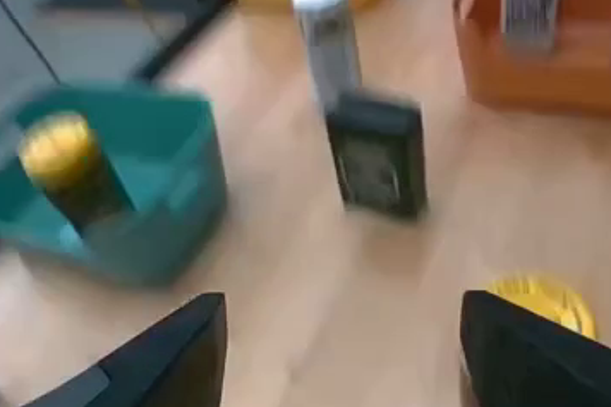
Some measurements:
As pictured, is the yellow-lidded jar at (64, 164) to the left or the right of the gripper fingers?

left

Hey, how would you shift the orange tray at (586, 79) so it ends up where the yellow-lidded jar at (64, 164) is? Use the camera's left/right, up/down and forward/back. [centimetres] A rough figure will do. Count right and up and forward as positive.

[-36, -7, -5]

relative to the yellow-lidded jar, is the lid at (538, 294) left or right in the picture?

right

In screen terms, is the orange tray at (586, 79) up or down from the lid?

up

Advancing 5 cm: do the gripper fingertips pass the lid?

no

